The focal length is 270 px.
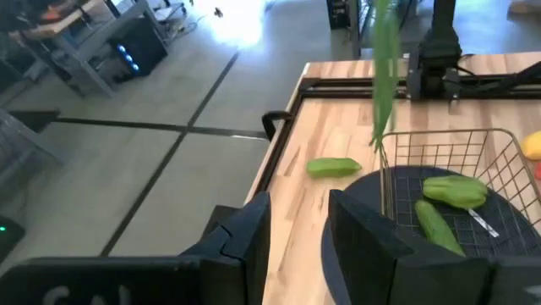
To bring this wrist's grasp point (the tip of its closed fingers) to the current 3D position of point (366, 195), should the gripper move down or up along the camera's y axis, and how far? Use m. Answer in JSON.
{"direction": "down", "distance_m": 0.070}

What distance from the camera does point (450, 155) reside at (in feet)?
1.833

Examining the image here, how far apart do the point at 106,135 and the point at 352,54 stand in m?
2.436

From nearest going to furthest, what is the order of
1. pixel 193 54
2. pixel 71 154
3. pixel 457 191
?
1. pixel 457 191
2. pixel 71 154
3. pixel 193 54

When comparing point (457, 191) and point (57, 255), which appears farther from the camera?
point (57, 255)

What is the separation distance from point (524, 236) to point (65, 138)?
3.605m

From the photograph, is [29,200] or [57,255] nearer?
[57,255]

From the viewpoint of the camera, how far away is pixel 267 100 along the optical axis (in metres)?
2.333

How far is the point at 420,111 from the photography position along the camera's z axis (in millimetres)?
720

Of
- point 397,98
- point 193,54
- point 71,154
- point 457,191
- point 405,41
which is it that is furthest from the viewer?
point 193,54

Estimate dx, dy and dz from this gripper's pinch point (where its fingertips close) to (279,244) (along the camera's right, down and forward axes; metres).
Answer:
(0.003, 0.176, 0.491)

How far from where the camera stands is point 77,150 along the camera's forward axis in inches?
105.70

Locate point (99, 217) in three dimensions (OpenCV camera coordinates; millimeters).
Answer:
(-1291, 459, 2015)

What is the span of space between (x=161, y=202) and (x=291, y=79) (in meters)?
1.481

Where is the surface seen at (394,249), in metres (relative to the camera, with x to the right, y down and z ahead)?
(0.027, 0.021, 0.061)

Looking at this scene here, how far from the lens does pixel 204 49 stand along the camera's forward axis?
332.3 centimetres

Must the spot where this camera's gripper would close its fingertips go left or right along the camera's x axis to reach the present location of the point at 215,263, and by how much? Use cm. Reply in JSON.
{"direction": "left", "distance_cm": 1.9}

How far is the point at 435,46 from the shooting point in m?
0.660

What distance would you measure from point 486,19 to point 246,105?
2.112 meters

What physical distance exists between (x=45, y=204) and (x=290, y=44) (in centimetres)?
268.1

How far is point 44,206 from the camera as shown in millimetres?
2276

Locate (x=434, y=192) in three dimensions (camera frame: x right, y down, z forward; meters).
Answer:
(0.317, 0.073, 0.536)

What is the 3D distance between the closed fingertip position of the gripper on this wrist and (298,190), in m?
0.571

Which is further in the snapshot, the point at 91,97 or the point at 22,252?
the point at 91,97

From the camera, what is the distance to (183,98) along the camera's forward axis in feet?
8.967

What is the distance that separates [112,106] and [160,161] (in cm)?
136.3

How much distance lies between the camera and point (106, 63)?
331.2cm
